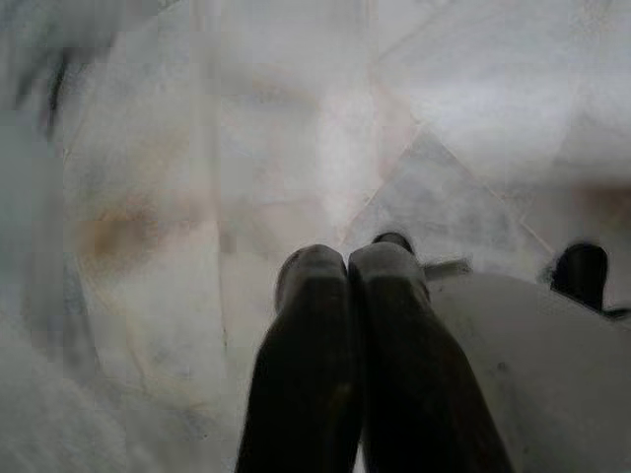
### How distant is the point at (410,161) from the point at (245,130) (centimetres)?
About 26.5 cm.

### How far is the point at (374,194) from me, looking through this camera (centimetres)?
About 61.9 cm.

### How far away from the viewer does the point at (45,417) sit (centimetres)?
About 75.2 cm.

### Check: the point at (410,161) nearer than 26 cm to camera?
No.

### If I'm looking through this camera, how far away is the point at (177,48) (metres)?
About 0.652 m.

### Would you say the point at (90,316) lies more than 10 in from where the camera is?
Yes.

